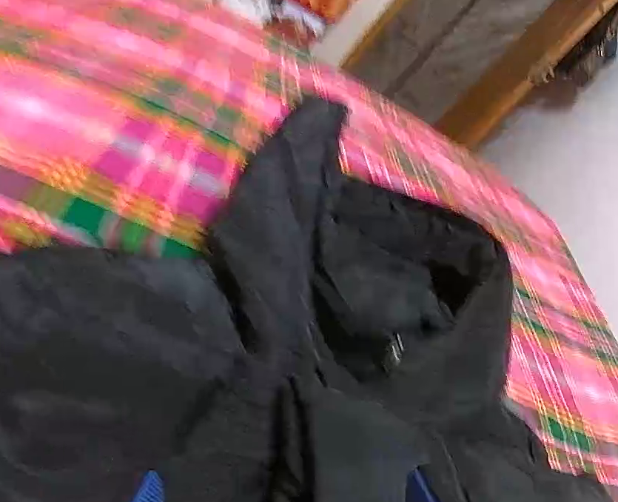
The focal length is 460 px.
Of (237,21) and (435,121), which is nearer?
(237,21)

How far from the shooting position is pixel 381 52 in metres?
2.673

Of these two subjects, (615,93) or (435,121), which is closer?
(615,93)

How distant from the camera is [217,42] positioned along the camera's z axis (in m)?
0.732

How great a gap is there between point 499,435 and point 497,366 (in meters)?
0.054

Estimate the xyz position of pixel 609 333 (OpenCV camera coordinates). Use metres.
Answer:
(0.630, 0.135, 0.787)

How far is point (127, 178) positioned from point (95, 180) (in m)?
0.028

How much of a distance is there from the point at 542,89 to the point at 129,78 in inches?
103.41

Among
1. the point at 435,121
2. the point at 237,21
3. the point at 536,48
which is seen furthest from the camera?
the point at 435,121

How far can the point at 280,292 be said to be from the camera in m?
0.257

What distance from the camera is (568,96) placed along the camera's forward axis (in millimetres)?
2143

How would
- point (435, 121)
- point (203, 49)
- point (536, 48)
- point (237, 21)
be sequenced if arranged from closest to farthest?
1. point (203, 49)
2. point (237, 21)
3. point (536, 48)
4. point (435, 121)

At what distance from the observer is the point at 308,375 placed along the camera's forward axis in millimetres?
240

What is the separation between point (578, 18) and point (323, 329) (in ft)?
7.546

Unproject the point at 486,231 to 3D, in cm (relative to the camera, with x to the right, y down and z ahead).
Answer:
(16.1, -2.3, 39.3)

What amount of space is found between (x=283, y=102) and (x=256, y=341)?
51.6cm

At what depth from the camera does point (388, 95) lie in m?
2.891

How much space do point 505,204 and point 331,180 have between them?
811mm

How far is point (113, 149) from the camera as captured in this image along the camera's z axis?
1.148ft

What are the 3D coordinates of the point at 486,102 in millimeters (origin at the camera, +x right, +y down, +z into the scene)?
(940, -832, 2223)

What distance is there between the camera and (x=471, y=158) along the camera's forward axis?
1166mm

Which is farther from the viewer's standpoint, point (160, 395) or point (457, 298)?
point (457, 298)

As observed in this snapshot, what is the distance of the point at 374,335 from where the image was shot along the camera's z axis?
0.280 meters
